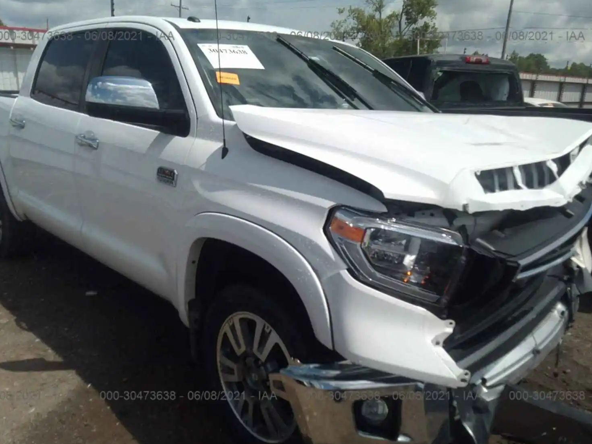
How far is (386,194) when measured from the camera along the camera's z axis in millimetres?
1963

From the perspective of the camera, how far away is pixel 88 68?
13.1 ft

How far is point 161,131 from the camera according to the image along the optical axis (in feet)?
10.00

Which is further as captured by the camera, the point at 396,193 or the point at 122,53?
the point at 122,53

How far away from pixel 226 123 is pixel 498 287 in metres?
1.36

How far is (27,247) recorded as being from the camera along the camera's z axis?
215 inches

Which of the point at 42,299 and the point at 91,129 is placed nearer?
the point at 91,129

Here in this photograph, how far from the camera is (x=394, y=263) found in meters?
2.01

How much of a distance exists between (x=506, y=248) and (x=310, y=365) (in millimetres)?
779

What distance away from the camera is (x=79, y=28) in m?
4.29

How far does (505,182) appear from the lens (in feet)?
6.96

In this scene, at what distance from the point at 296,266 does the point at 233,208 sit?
48 cm

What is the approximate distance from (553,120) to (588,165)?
1.91 feet

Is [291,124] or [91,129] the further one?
[91,129]

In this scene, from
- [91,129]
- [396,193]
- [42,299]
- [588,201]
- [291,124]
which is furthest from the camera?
[42,299]

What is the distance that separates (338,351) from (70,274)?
3790 mm

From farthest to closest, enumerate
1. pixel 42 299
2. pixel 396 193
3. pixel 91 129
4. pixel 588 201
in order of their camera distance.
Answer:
pixel 42 299
pixel 91 129
pixel 588 201
pixel 396 193

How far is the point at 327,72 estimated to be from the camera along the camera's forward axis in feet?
11.3

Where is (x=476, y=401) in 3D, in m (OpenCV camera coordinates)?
(0.61, 0.61, 2.02)

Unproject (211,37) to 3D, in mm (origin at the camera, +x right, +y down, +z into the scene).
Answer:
(-454, -989, 3287)

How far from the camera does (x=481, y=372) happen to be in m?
2.11

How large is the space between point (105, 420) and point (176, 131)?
154 cm

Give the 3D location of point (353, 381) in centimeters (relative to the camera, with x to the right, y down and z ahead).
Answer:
(19, 52, 195)
